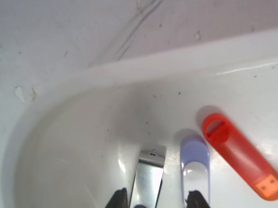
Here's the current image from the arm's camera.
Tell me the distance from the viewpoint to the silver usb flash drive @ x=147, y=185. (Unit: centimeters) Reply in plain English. The depth is 12.4 centimeters.
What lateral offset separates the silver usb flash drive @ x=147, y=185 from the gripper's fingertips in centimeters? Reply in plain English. 0.9 centimeters left.
